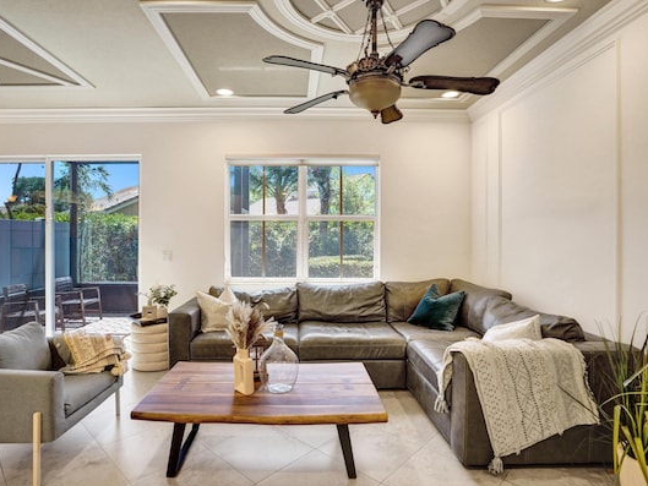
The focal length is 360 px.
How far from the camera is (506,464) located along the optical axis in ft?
7.26

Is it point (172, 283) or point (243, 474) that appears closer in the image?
point (243, 474)

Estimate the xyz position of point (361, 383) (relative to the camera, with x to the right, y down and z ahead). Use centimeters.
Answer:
(23, 88, 229)

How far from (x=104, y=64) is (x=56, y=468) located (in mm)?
3025

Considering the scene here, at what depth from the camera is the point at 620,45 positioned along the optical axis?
2.45 m

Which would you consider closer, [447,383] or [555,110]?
[447,383]

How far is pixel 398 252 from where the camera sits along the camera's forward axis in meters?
4.32

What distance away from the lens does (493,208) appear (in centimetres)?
391

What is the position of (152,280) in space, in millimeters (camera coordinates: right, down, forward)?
(-2028, 448, 4143)

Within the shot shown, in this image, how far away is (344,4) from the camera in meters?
2.28

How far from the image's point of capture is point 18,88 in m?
3.39

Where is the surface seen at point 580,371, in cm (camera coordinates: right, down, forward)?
(147, 74, 220)

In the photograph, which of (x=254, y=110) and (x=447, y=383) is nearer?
(x=447, y=383)

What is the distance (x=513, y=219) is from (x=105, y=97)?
432 cm

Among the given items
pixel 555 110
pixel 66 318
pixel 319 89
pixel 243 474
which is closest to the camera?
pixel 243 474

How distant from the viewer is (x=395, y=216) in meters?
4.32

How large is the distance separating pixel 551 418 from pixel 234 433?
197cm

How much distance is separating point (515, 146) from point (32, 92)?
4808 mm

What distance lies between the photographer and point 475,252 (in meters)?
4.28

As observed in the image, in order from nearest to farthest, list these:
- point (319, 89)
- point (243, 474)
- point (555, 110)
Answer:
1. point (243, 474)
2. point (555, 110)
3. point (319, 89)

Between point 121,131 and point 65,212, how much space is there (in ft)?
3.97

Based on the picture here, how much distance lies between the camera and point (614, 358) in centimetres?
223

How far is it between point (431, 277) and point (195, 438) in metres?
3.04
